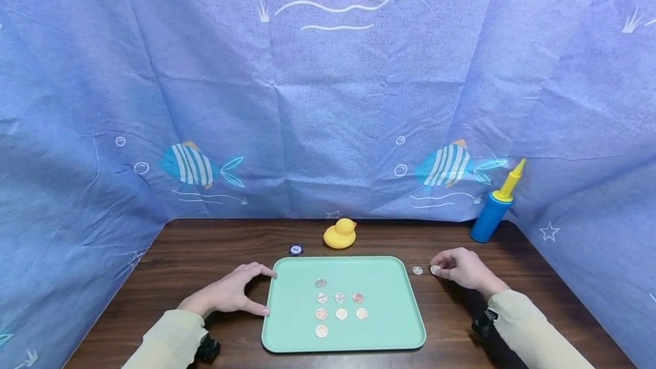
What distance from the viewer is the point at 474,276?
0.514 m

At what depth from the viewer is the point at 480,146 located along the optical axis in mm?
632

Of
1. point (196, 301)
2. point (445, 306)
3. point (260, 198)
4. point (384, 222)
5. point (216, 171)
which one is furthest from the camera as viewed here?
point (384, 222)

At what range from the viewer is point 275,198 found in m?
0.715

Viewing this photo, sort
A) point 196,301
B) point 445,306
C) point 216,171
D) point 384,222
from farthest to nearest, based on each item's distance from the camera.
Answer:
point 384,222 → point 216,171 → point 445,306 → point 196,301

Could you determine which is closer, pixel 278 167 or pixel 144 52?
pixel 144 52

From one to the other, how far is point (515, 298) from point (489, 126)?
1.273 ft

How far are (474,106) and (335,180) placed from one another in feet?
1.168

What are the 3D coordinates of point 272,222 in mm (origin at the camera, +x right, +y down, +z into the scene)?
(-161, 122, 776)

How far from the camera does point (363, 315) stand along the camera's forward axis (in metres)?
0.534

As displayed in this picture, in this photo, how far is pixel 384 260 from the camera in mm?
636

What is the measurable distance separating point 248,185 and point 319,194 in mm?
180

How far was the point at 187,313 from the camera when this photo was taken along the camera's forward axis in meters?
0.439

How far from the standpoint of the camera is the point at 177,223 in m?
0.767

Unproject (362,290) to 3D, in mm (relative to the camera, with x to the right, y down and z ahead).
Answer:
(74, 256, 581)

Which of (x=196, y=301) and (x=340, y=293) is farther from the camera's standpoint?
(x=340, y=293)

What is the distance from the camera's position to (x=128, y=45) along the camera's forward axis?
1.608 ft

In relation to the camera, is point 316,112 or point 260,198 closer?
point 316,112

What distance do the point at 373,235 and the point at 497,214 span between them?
0.308 meters

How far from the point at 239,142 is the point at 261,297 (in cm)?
37.3

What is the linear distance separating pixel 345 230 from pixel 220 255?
313 mm

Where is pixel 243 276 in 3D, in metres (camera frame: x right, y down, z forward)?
(-0.170, 0.204, 0.539)

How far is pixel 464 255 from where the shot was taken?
0.554m
